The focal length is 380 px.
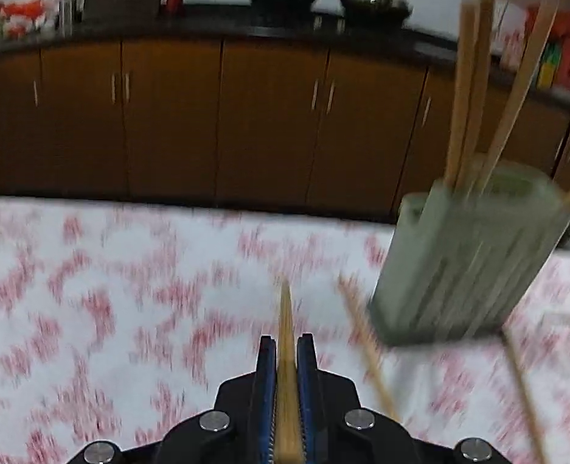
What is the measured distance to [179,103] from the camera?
1322 mm

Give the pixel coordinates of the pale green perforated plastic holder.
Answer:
[465,265]

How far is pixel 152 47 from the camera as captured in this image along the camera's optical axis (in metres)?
1.19

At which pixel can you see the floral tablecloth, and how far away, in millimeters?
(57, 320), 262 millimeters

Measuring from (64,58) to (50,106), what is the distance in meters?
0.22

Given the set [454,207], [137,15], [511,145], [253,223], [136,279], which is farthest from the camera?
[137,15]

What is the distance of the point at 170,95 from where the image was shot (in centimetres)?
130.1

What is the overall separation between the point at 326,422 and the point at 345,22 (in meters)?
1.67

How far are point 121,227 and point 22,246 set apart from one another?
0.379 ft

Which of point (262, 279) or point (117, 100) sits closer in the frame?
point (262, 279)

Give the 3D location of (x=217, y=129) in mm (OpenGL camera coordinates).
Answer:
(-258, 394, -1388)

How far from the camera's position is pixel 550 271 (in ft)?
1.35

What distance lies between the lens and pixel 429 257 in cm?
23.3

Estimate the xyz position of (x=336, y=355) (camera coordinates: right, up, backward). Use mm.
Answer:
(40, -94, -275)

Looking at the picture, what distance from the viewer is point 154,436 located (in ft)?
0.66

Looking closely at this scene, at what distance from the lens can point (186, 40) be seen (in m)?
1.19

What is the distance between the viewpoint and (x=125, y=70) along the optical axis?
123.0cm

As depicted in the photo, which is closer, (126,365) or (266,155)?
(126,365)

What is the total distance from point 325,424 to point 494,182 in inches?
10.34
